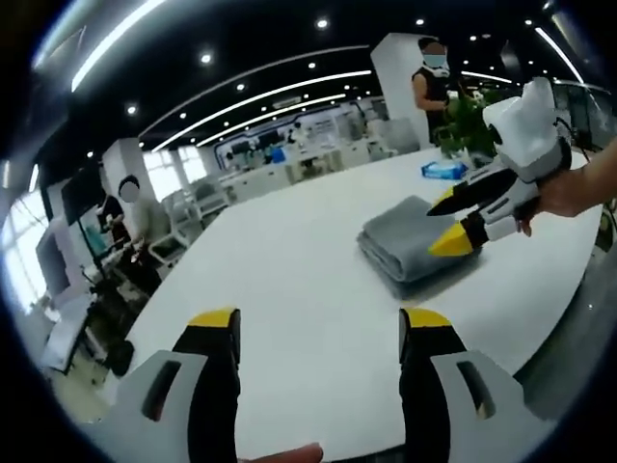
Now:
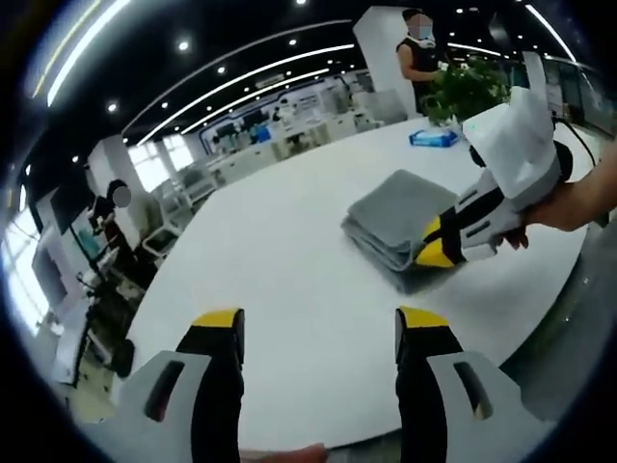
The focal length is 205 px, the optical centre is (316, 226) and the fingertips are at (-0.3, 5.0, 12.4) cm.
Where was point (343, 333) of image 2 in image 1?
[348, 346]
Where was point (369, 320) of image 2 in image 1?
[375, 334]
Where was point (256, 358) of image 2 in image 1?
[256, 365]
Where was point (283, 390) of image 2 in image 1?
[283, 397]
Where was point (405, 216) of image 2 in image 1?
[414, 234]
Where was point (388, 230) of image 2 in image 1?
[397, 245]
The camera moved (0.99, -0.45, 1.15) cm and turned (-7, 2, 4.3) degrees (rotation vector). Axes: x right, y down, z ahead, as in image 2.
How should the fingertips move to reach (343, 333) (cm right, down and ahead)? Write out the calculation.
In image 1: (348, 346)
Lens distortion: too large to triangulate
Depth by eye ≈ 20.9 cm
Right of the camera ≈ 3.1 cm
Down from the camera ≈ 12.1 cm
Offset = (right, down, depth) - fingertips = (3.1, 12.1, 20.9) - (-0.3, 5.0, 12.4) = (3.4, 7.1, 8.5) cm
Between the fingers? no
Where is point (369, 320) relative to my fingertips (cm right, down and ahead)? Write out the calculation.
In image 1: (375, 334)
Lens distortion: too large to triangulate
Depth by eye ≈ 21.2 cm
Right of the camera ≈ 6.1 cm
Down from the camera ≈ 10.8 cm
Offset = (right, down, depth) - fingertips = (6.1, 10.8, 21.2) - (-0.3, 5.0, 12.4) = (6.4, 5.8, 8.8) cm
Between the fingers? no
